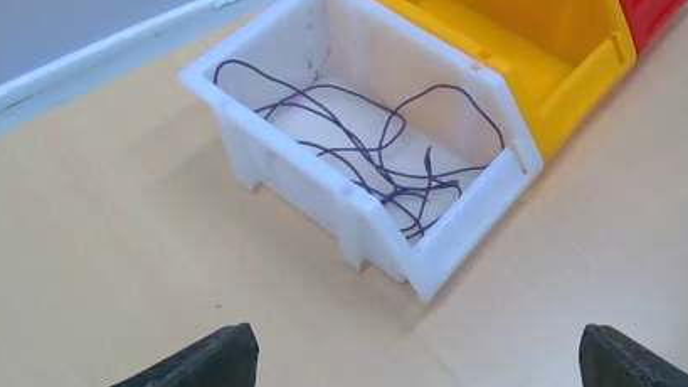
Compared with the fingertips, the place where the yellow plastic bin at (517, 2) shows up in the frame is higher.
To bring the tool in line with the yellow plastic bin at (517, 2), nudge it right.
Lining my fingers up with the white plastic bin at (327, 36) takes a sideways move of 3 inches to the left.
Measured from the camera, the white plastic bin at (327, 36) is 17 inches away.
